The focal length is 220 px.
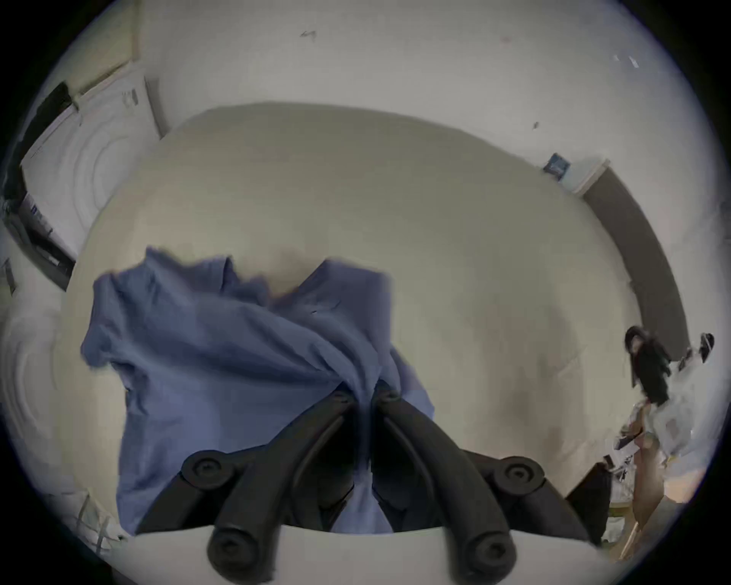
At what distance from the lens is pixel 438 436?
6.3cm

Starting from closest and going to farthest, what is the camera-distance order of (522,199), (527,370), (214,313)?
(214,313)
(527,370)
(522,199)

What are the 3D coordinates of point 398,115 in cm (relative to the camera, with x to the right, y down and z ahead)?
(11.4, -63.2, 58.9)

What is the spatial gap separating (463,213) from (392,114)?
54.4 cm

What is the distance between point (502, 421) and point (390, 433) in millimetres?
248

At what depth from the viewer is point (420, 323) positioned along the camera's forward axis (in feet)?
0.813

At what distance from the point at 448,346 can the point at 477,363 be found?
49 mm

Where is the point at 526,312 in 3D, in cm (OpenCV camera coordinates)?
(26.7, 3.2, 29.3)

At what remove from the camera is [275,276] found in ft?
0.774

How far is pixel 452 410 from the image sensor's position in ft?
0.697

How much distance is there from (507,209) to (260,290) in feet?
1.734

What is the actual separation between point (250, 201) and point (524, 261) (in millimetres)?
494

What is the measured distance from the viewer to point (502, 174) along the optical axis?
0.513 m

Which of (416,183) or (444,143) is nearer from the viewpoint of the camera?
(416,183)

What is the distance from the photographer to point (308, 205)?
29.3 cm

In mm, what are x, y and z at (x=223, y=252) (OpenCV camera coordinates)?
(-183, -53, 236)

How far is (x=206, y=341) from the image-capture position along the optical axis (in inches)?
7.12

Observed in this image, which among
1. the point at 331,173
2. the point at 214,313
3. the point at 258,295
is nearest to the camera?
the point at 214,313

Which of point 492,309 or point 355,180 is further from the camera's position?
point 355,180

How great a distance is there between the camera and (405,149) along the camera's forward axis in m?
0.439

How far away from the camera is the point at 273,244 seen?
0.254m

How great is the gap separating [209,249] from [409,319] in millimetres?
273

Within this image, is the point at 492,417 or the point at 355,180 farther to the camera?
the point at 355,180
